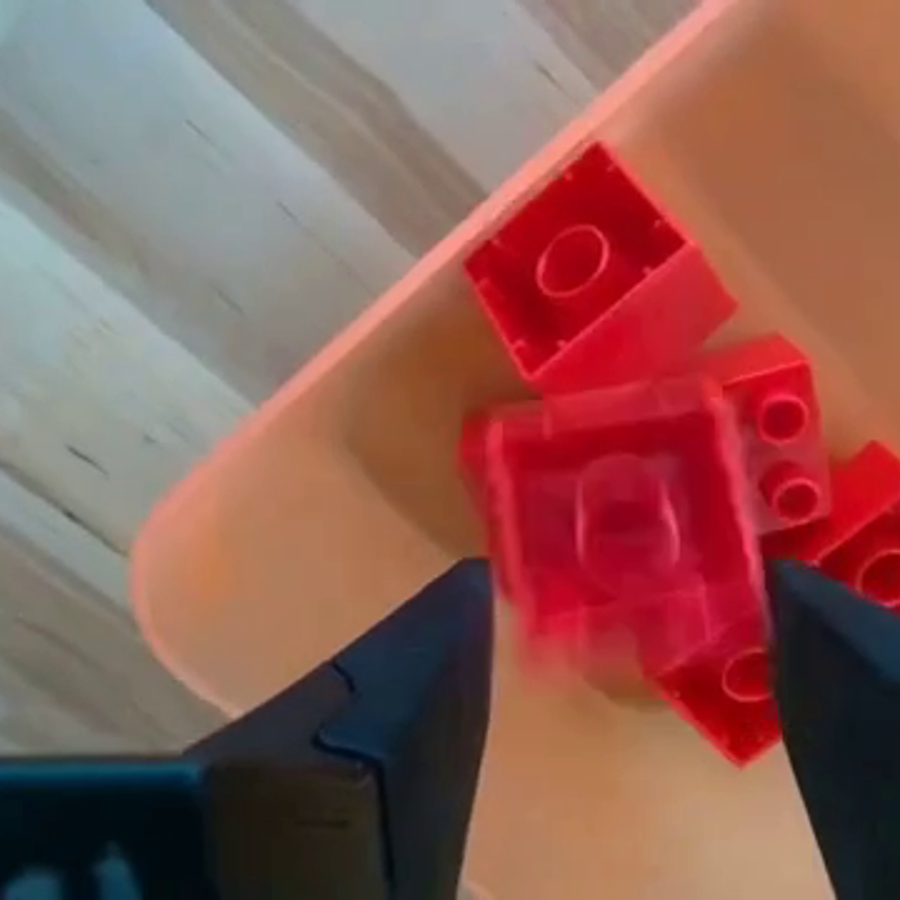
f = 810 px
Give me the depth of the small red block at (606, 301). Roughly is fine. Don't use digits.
Twelve centimetres

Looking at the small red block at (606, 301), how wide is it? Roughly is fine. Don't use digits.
Three centimetres

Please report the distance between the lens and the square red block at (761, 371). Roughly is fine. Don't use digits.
Fourteen centimetres

